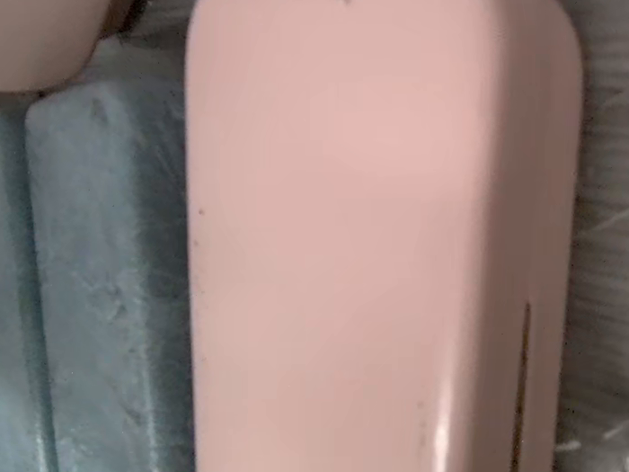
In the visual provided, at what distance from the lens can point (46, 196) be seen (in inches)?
6.55

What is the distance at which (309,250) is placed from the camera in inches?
3.45

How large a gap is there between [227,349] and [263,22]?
0.161 feet

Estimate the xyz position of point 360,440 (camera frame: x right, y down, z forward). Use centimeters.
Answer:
(0.7, 2.6, 8.2)

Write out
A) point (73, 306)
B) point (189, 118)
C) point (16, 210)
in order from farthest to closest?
point (16, 210)
point (73, 306)
point (189, 118)

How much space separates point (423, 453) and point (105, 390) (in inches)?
3.74

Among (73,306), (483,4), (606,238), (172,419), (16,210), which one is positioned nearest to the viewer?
(483,4)

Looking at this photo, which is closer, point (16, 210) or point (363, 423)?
point (363, 423)

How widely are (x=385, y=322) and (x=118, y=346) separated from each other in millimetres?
81

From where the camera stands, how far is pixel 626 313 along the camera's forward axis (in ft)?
0.273

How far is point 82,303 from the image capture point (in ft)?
0.507

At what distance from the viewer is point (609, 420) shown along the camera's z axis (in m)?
0.087

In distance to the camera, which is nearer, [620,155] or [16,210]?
[620,155]

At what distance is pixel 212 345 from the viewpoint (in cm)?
11.1

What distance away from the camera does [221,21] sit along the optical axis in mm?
100

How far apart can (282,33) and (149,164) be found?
51mm

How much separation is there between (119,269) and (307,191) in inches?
2.41

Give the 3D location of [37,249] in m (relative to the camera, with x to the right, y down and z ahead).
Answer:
(-0.069, 0.004, 0.177)

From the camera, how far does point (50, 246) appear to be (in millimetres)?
168

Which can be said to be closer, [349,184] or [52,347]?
[349,184]

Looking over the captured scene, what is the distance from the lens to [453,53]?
67 millimetres

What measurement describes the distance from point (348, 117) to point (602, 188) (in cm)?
3.9

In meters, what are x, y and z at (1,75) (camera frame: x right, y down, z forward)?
(-0.069, -0.034, 0.163)
